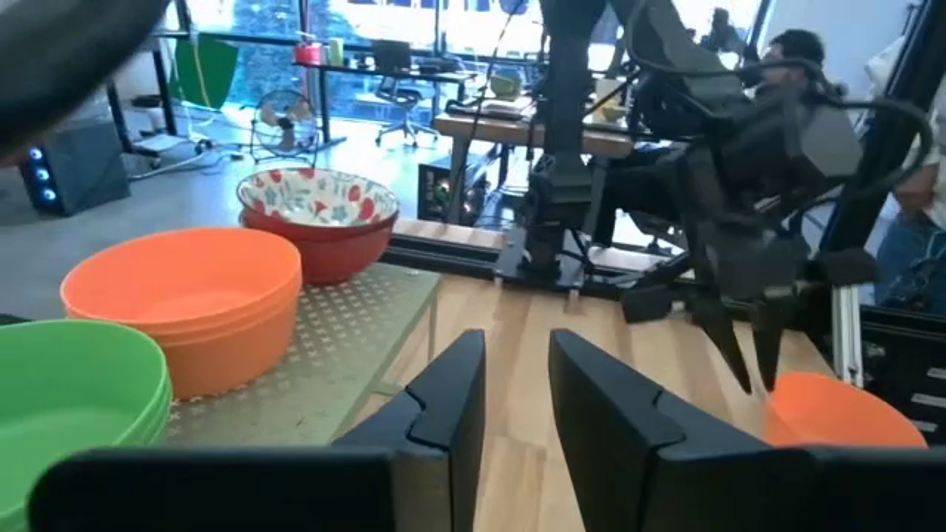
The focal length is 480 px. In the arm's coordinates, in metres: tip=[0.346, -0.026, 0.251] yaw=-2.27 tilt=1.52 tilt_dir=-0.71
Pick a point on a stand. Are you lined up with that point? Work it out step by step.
Stand: at (334, 337)
Spot straight below the gripper: below the picture
Error right in the picture ~ -0.102 m
Error up in the picture ~ 0.188 m
Picture right, in the arm's axes = (cos(yaw), sin(yaw)) = (cos(-2.27), sin(-2.27)) = (-0.644, -0.765)
Picture up, in the arm's axes = (-sin(yaw), cos(yaw)) = (0.765, -0.644)
Move = error right * picture right + error up * picture up = -0.102 * (-0.644, -0.765) + 0.188 * (0.765, -0.644) = (0.210, -0.043) m
Target = tip + move = (0.346, -0.026) + (0.210, -0.043) = (0.556, -0.069) m
Distance to move = sqrt(0.210**2 + (-0.043)**2) = 0.214 m
Lined up (within 0.02 m)? 0.214 >= 0.02, so no
